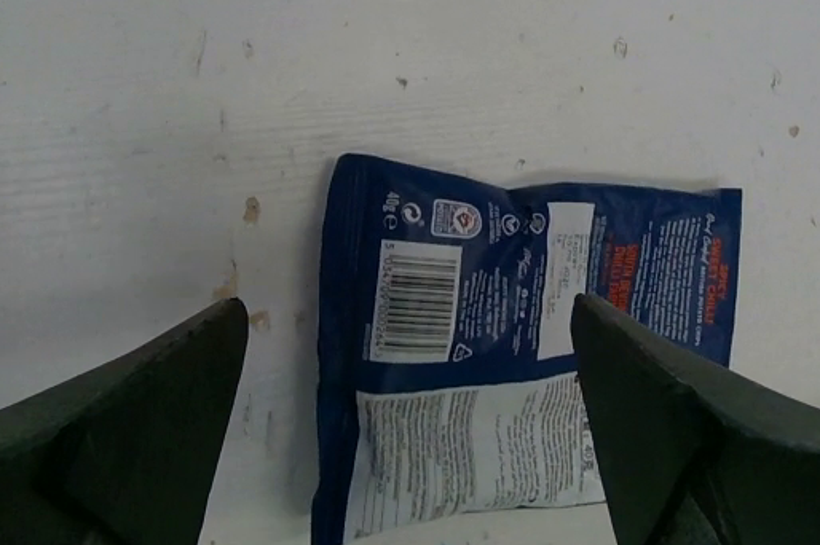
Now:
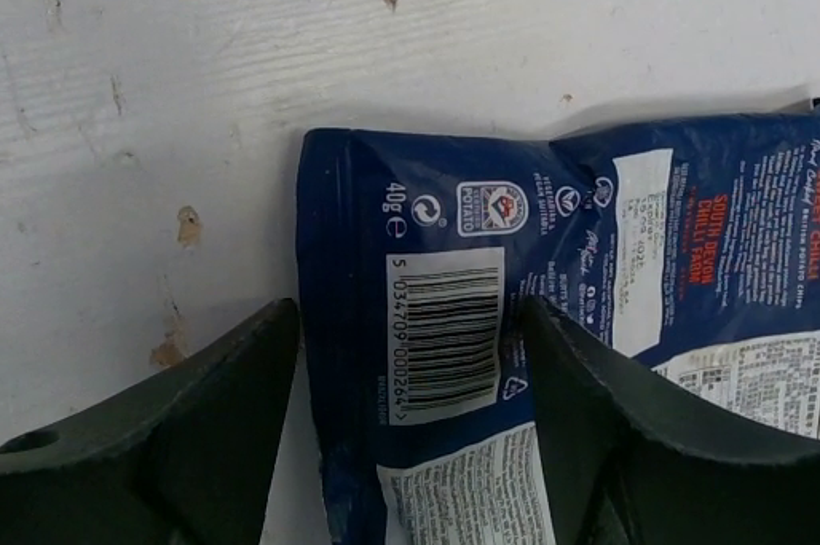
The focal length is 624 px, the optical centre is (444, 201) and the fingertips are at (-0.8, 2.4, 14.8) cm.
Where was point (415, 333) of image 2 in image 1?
[394, 296]
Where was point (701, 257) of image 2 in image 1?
[617, 291]
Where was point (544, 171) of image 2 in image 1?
[496, 202]
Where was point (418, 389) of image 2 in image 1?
[392, 336]
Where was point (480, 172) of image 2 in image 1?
[451, 195]
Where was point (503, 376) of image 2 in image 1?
[454, 342]
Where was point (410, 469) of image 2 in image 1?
[380, 395]
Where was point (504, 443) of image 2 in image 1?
[451, 398]
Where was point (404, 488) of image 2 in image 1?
[373, 410]
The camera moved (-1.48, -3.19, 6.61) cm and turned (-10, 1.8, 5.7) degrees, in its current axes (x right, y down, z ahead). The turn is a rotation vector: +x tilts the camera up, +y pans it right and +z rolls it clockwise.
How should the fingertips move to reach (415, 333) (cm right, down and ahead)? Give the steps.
Match in image 1: (394, 296)
Lens distortion: small
With the camera's turn undone = (394, 296) rotated by (10, -1.8, -5.7) degrees = (379, 192)
Parallax in y = 192 - 333 = -141 px
Pixels from centre = 192 - 201 = -9 px
Depth = (focal length × move down - pixels from centre × move ahead) / parallax = (624 × (-3.19) - (-9) × 6.61) / (-141) = (-1990.56 - (-59.49)) / (-141) = -1931.07 / (-141) = 13.7 cm
Right of the camera = (x - centre x) × depth / focal length = (415 - 444) × 13.7 / 624 = -0.6 cm
Down from the camera = (y - centre y) × depth / focal length = (333 - 201) × 13.7 / 624 = 2.9 cm
From the fingertips = (right, down, depth) - fingertips = (-0.6, 2.9, 13.7) - (-0.8, 2.4, 14.8) = (0.2, 0.5, -1.1) cm
Is that point where the fingertips would close? yes
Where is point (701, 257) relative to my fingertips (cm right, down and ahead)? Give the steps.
Match in image 1: (617, 291)
Lens distortion: small
With the camera's turn undone = (617, 291) rotated by (10, -1.8, -5.7) degrees = (597, 165)
Parallax in x = 597 - 701 = -104 px
Pixels from centre = 597 - 444 = 153 px
Depth = (focal length × move right - pixels from centre × move ahead) / parallax = (624 × (-1.48) - 153 × 6.61) / (-104) = (-923.52 - 1011.33) / (-104) = -1934.85 / (-104) = 18.6 cm
Right of the camera = (x - centre x) × depth / focal length = (701 - 444) × 18.6 / 624 = 7.7 cm
Down from the camera = (y - centre y) × depth / focal length = (257 - 201) × 18.6 / 624 = 1.7 cm
From the fingertips = (right, down, depth) - fingertips = (7.7, 1.7, 18.6) - (-0.8, 2.4, 14.8) = (8.5, -0.7, 3.8) cm
Is that point where the fingertips would close? no
